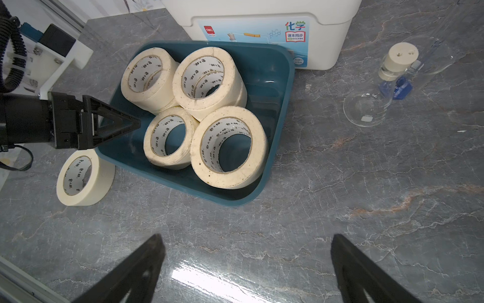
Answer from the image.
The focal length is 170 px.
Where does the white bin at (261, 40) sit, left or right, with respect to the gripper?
right
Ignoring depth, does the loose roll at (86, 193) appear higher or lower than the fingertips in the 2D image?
higher
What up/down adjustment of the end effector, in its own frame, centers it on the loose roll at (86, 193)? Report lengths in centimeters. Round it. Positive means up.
-15
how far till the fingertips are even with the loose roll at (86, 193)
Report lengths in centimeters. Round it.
21
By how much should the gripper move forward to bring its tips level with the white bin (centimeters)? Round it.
26
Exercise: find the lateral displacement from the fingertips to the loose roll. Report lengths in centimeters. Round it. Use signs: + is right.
-33
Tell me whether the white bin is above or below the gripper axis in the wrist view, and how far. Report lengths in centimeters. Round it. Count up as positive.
11
